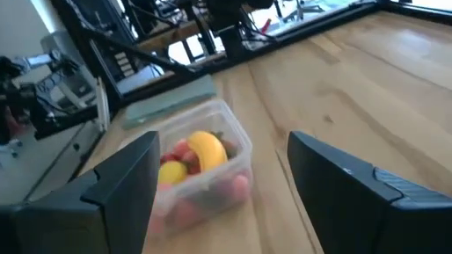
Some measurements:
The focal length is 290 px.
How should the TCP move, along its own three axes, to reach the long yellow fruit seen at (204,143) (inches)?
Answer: Shift 0.4 in left, 5.0 in down and 8.6 in forward.
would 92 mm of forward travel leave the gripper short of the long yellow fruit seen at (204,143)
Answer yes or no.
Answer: yes
